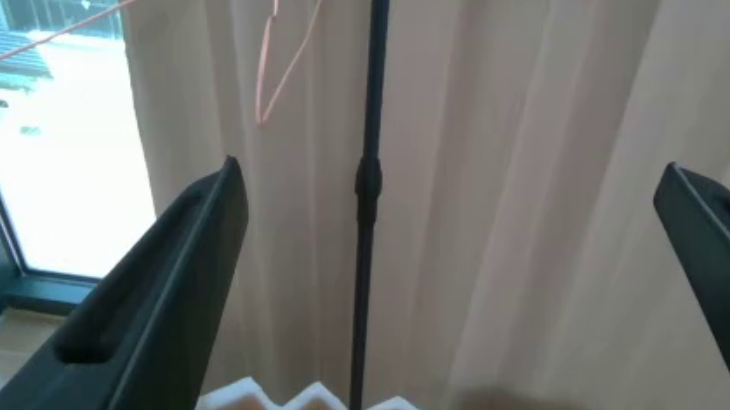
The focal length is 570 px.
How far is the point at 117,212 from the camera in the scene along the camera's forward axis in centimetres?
152.0

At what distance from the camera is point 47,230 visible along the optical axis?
158.1cm

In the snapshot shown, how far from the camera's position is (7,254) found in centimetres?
161.2

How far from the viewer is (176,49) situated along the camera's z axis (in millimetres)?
930

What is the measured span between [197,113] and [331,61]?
26.6cm

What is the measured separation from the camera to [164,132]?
40.49 inches

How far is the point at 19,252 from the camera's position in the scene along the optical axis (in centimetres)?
163.5

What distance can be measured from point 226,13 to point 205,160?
0.305 m

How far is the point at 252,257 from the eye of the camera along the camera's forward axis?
120.3 cm

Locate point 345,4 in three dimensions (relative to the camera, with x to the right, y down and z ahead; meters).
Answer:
(-0.029, -0.298, 0.842)

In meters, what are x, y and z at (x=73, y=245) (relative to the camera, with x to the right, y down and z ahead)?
(-0.804, 0.114, 1.612)

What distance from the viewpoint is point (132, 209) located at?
150.7 centimetres

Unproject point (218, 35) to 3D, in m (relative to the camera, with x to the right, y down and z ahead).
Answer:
(-0.224, -0.259, 0.881)

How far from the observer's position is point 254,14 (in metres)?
0.866
